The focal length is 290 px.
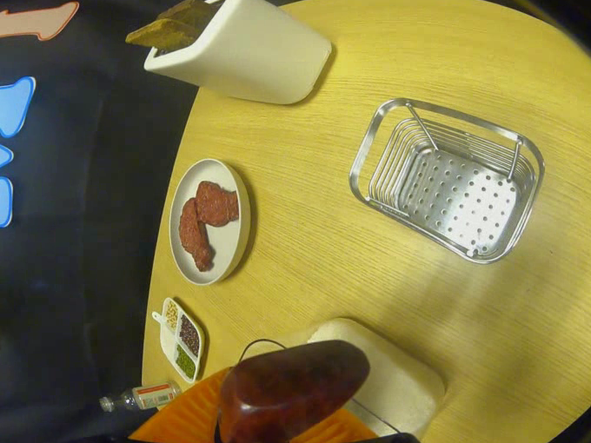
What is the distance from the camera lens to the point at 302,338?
0.983 feet

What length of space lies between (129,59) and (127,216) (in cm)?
46.0

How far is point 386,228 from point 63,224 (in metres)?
0.647

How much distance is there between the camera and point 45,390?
0.446 m

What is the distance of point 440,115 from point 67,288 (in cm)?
80.4

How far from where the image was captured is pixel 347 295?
272 mm

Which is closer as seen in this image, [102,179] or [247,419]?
[247,419]

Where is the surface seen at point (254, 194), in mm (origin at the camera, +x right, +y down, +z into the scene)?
(-55, -43, 380)

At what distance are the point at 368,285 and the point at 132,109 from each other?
638mm

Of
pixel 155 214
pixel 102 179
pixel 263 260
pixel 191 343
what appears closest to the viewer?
pixel 263 260

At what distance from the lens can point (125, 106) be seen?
0.513 meters

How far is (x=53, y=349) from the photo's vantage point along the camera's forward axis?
0.482m

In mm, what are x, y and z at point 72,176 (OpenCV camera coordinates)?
(-482, -135, 470)

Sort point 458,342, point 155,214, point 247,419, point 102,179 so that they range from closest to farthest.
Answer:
point 247,419, point 458,342, point 102,179, point 155,214

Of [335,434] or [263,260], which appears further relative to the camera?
[263,260]

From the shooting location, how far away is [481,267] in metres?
0.189

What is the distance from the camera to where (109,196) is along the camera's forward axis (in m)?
0.543

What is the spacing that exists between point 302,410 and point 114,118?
689 millimetres

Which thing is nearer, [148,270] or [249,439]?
[249,439]

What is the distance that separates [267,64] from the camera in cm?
24.1

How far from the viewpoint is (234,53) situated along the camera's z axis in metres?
0.212

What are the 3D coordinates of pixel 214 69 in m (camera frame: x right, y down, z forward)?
(-0.070, -0.174, 0.230)

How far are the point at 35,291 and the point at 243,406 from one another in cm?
73.3
